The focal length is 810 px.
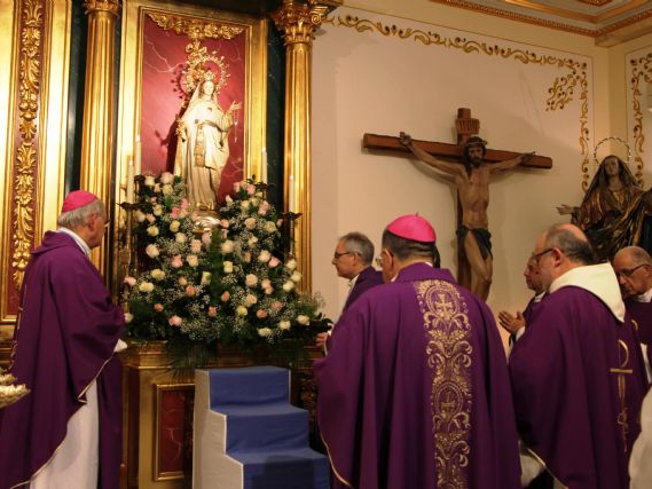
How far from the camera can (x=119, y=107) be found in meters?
6.55

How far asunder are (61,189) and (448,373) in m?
3.76

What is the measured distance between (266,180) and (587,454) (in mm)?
3944

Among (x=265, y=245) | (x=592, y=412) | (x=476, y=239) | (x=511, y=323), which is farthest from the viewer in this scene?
(x=476, y=239)

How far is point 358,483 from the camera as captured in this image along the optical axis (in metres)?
3.43

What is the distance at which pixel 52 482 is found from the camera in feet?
14.9

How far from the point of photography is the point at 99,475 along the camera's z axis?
15.5 feet

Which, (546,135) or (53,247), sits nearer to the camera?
(53,247)

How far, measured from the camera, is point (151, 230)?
19.0 feet

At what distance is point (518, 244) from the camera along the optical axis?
862 centimetres

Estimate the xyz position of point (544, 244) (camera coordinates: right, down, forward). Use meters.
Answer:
(1.09, 0.00, 4.04)

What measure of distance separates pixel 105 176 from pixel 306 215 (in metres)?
1.67

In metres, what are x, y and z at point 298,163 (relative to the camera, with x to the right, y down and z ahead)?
(-0.23, -0.69, 6.92)

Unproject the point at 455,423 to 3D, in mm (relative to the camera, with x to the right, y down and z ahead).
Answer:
(566, 782, 3551)

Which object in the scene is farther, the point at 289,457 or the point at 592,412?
the point at 289,457

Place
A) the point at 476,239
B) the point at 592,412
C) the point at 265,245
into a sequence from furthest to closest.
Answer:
the point at 476,239, the point at 265,245, the point at 592,412

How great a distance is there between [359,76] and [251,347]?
3.34 meters

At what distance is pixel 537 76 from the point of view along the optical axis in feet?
29.3

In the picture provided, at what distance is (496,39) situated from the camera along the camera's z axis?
28.5ft

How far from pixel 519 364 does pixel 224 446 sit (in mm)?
1795

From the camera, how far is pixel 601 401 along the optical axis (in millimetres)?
3758

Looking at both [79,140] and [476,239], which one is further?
[476,239]

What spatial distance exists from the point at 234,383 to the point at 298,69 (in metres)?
3.13
